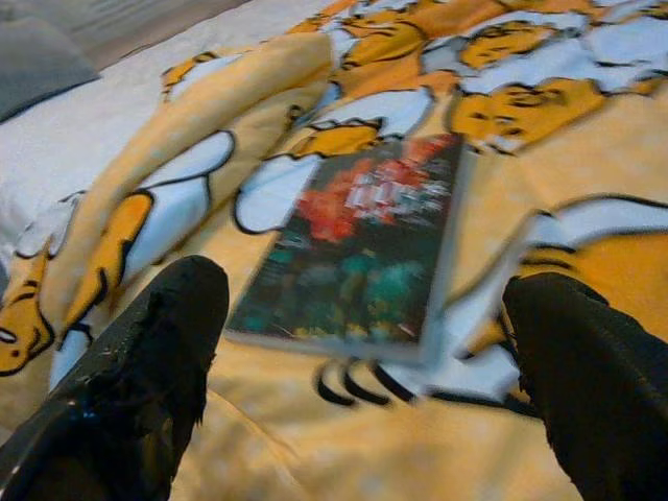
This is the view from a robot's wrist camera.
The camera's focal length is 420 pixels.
How much distance separates the camera from the yellow cartoon blanket at (586, 156), in inches? Digits only.

11.4

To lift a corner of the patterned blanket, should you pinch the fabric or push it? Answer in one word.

Pinch

I want to know how far the surface at (553, 418) is from the yellow cartoon blanket at (586, 156). Give it in inches. Digits only.

10.3

Now determine: the surface at (119, 210) or the surface at (370, 51), which is farther from the camera?

surface at (370, 51)

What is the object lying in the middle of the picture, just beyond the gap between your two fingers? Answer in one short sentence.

It's a flat, rectangular item like a book or disc case, with a dark cover marked in red and green.

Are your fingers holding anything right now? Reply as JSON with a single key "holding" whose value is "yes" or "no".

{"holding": "no"}

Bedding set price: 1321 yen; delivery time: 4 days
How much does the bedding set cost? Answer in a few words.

1321 yen

